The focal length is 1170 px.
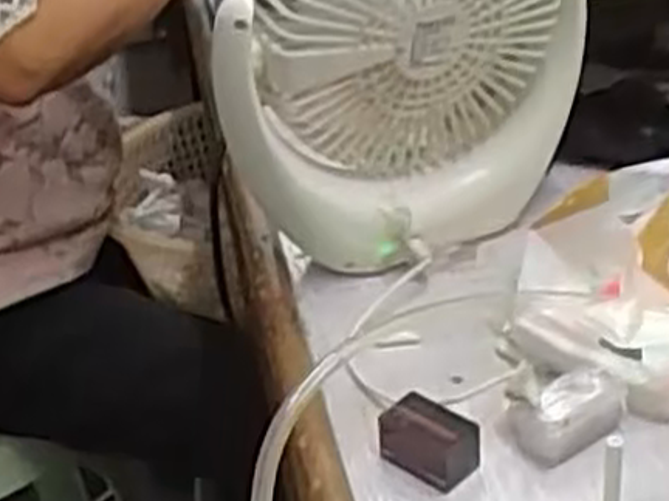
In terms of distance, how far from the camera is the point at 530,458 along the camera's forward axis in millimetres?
510

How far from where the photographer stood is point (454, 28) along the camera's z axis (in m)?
0.579

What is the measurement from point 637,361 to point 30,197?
0.572m

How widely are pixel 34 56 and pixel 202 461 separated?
35.7 cm

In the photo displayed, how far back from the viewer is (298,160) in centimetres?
61.4

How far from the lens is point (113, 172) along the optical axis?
1013 millimetres

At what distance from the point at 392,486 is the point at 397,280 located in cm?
14.9

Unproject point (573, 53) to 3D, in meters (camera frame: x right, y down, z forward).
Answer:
(0.127, -0.105, 0.617)

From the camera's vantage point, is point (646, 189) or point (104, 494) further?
point (104, 494)

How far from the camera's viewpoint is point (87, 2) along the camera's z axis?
2.742 ft

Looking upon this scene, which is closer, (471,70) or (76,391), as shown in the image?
(471,70)

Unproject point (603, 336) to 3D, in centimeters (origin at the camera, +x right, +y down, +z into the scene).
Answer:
(11.8, 3.8, 50.9)

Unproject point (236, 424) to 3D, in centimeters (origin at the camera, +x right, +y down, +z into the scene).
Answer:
(-7.7, 13.6, 92.0)

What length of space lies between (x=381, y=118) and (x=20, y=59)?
26.9cm

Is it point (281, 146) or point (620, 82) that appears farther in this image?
point (620, 82)

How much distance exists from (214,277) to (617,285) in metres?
0.534

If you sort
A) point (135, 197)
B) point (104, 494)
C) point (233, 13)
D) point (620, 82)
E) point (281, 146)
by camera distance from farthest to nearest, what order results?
point (104, 494) > point (135, 197) > point (620, 82) > point (281, 146) > point (233, 13)

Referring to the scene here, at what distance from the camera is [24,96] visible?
2.535 ft

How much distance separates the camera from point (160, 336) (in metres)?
0.934

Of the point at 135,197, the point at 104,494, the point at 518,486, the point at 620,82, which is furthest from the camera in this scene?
the point at 104,494

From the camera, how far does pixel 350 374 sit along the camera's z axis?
0.553 m

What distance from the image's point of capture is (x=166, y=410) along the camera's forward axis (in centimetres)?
93.2

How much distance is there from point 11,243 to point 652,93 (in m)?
0.496
